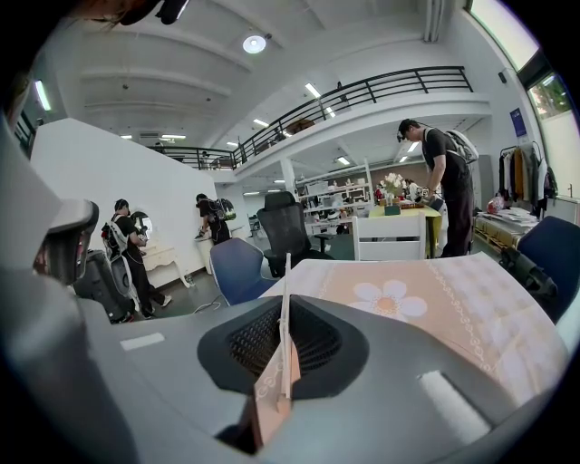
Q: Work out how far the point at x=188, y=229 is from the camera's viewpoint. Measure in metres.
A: 2.301 metres
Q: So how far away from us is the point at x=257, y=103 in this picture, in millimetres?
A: 3930 millimetres
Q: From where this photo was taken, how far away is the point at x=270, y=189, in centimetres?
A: 738.2 centimetres
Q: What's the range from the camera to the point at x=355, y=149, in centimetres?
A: 402.9 centimetres
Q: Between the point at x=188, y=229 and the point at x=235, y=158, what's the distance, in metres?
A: 3.952 metres
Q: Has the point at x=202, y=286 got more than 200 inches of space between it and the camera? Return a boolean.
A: False
